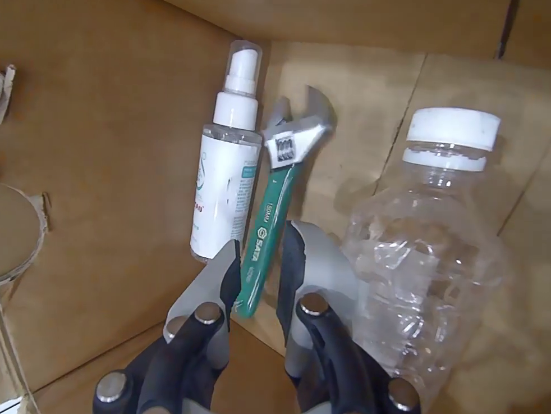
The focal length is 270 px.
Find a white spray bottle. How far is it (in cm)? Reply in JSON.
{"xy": [229, 143], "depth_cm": 16.3}
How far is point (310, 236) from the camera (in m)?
0.11
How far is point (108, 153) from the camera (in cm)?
14.1
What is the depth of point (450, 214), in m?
0.10
